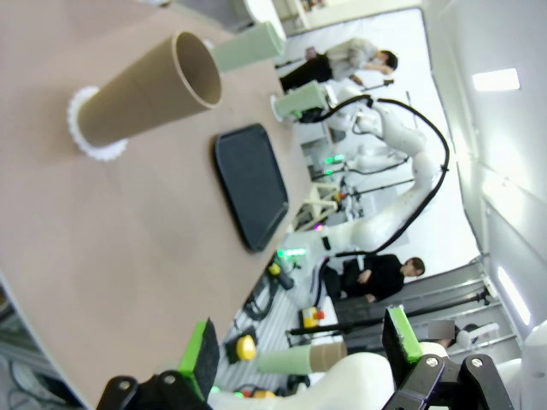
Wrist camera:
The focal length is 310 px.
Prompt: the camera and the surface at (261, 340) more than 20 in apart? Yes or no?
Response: Yes.

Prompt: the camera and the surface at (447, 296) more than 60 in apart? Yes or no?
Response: Yes.

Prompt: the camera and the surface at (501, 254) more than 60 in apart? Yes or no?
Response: Yes.

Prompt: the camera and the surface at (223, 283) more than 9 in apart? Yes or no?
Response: Yes.

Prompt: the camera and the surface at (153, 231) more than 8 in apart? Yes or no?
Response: Yes.

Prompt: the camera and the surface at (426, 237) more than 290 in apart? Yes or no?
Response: No.

